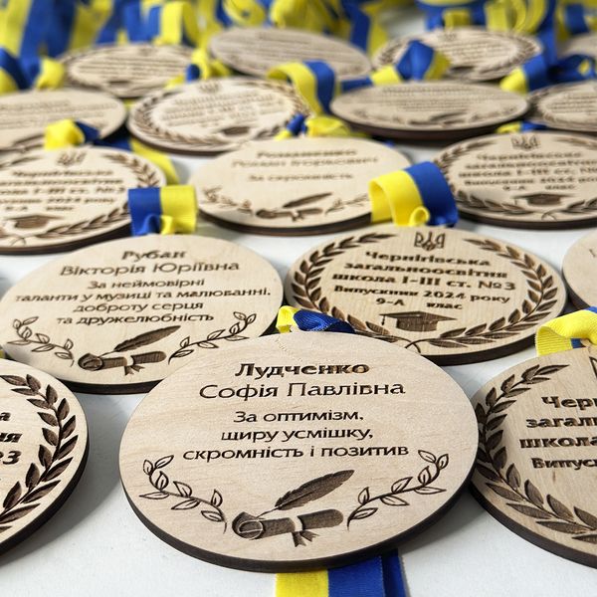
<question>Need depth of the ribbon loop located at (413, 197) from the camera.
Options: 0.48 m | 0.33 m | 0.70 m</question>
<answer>0.33 m</answer>
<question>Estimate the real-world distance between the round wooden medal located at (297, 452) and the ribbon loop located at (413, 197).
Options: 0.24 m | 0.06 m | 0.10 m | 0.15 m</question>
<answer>0.10 m</answer>
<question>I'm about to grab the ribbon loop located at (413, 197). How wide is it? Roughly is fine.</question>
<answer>0.02 m.</answer>
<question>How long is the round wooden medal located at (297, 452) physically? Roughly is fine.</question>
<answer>0.07 m.</answer>
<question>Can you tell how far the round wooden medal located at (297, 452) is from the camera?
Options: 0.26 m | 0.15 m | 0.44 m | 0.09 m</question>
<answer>0.26 m</answer>
